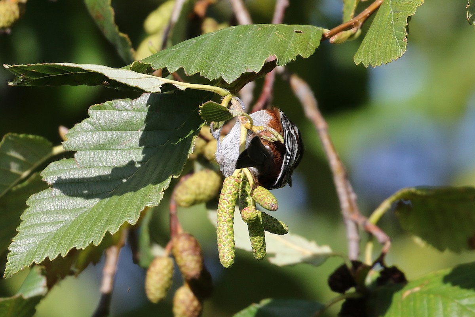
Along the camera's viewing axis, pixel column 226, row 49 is 34 cm out.
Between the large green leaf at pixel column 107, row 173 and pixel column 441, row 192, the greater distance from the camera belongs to pixel column 441, row 192.
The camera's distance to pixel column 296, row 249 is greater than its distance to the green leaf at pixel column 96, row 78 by 20 cm.
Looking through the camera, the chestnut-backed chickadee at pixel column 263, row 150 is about 30 cm away.
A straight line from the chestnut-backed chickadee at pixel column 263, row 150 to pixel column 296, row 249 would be 22 cm long.
